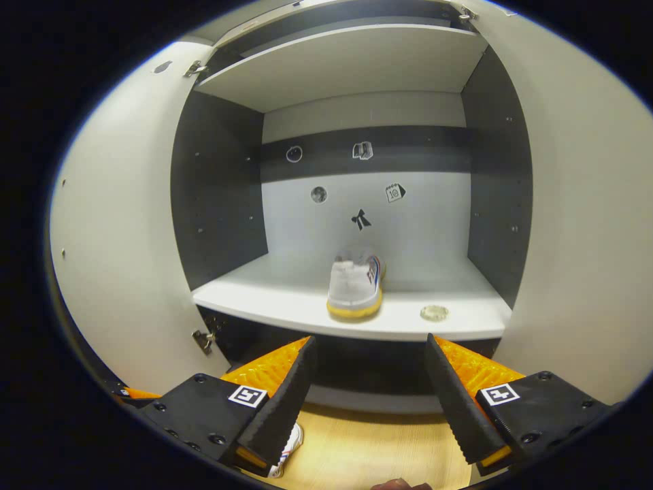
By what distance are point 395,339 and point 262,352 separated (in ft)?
1.160

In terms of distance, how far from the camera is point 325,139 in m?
0.435

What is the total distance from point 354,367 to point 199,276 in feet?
1.152

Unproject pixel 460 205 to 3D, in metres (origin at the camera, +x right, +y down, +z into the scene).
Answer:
(0.266, -0.095, 0.373)

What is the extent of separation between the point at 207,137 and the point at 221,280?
0.316 m

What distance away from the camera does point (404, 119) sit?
365 mm

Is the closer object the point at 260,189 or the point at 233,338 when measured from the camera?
the point at 233,338

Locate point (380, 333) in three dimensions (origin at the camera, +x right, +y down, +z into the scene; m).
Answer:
(0.051, 0.100, 0.195)

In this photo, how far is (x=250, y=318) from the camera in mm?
255

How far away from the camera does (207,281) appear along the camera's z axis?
0.367 metres

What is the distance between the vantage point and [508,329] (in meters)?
0.152

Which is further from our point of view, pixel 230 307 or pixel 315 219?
pixel 315 219

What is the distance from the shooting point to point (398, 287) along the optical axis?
0.963ft

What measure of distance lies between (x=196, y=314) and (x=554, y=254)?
0.486m

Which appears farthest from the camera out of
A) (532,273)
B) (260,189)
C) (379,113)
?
(260,189)

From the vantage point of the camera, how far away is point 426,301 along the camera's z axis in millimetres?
241

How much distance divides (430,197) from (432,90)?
29.1cm

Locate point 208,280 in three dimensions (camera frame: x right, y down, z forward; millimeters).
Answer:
(-230, 73, 368)

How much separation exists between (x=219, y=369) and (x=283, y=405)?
0.392 meters

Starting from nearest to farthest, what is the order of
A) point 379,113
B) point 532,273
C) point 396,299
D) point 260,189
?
point 532,273 < point 396,299 < point 379,113 < point 260,189

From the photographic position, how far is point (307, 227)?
503 millimetres

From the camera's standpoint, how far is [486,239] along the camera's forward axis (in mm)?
282

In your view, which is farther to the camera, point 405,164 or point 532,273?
point 405,164
